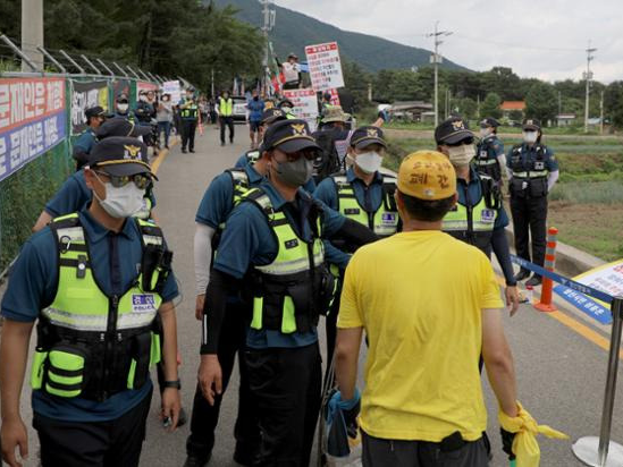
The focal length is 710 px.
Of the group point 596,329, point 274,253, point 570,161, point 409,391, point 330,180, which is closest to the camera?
point 409,391

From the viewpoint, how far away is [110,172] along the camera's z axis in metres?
3.01

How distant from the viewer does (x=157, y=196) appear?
14.1 meters

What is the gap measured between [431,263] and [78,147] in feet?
15.6

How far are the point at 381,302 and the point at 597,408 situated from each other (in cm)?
329

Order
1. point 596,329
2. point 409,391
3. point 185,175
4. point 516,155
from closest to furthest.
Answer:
point 409,391
point 596,329
point 516,155
point 185,175

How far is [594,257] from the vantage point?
9241 millimetres

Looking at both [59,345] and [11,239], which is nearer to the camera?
[59,345]

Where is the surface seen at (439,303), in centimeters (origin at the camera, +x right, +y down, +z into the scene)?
(45, 25, 253)

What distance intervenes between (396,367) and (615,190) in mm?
18217

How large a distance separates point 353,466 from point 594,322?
188 inches

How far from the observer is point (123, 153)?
3072mm

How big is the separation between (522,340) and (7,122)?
5.42 metres

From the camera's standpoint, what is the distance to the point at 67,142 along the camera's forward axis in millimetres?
12449

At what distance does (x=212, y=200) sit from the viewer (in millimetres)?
4443

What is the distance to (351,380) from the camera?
2.86 meters

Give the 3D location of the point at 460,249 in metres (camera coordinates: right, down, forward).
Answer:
(0.54, 0.06, 2.62)

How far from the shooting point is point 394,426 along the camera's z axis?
2619mm

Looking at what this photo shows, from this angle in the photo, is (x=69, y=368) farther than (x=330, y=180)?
No

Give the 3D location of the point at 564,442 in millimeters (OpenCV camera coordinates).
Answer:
(1644, 1360, 4662)

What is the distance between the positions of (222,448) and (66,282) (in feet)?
7.00

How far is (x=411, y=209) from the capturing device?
271 cm

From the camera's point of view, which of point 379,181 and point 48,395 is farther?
point 379,181
